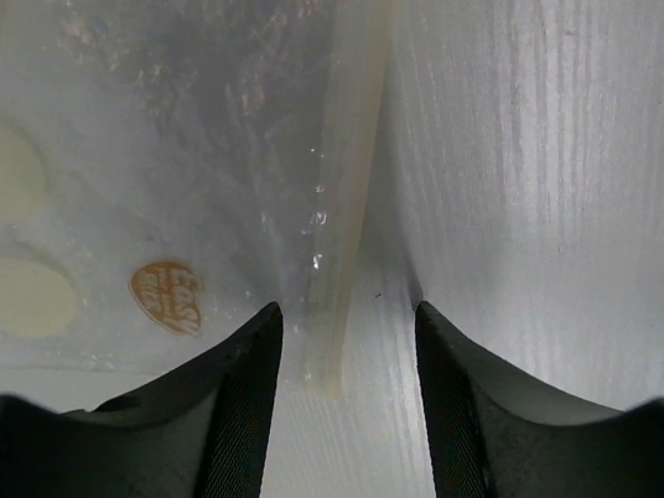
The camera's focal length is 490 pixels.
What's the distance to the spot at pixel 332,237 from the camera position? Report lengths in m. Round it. 0.13 m
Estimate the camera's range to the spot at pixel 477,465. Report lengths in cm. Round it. 8 cm
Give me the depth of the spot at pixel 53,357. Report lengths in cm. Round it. 16 cm
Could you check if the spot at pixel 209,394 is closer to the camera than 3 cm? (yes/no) no
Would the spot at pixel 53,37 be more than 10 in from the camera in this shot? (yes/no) no
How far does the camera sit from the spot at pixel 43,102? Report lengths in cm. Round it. 11 cm
